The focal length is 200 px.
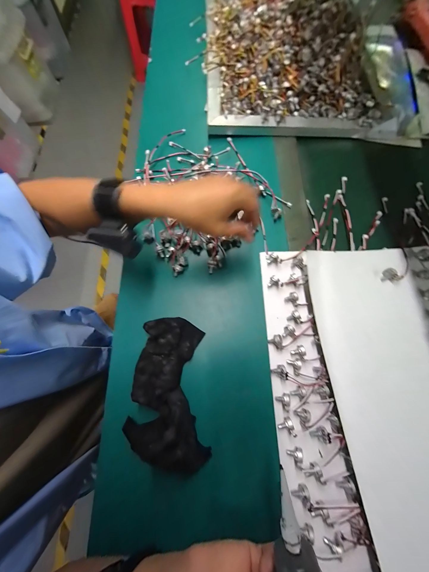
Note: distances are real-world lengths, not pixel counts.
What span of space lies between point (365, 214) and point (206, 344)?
1.368 ft

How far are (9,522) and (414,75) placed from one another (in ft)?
3.535

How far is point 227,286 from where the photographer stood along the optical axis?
1.498ft

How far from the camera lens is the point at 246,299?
450 mm

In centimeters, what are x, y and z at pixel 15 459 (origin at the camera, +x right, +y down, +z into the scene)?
(-21.1, 18.4, 21.0)

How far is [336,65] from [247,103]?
18.0cm

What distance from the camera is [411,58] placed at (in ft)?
1.725

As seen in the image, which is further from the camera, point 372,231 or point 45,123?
point 45,123

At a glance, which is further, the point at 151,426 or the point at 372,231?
the point at 372,231

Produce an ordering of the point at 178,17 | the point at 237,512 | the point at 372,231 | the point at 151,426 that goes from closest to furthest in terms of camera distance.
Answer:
1. the point at 237,512
2. the point at 151,426
3. the point at 372,231
4. the point at 178,17

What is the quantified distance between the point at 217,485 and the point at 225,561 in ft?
0.259

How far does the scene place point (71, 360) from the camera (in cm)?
27.0

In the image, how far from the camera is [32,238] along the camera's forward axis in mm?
235

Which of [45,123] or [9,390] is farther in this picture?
[45,123]

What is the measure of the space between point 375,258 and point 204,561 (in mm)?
436

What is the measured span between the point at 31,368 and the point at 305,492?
1.181ft

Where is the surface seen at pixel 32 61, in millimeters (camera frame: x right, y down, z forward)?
(-1109, -1369, 1210)

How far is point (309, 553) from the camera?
5.70 inches

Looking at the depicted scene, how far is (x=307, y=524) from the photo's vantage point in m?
0.247

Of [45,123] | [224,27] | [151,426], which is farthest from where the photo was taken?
[45,123]

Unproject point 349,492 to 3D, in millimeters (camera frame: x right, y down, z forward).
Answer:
(170, 260, 251)

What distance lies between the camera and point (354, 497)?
0.252 metres

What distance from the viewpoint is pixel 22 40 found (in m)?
1.121
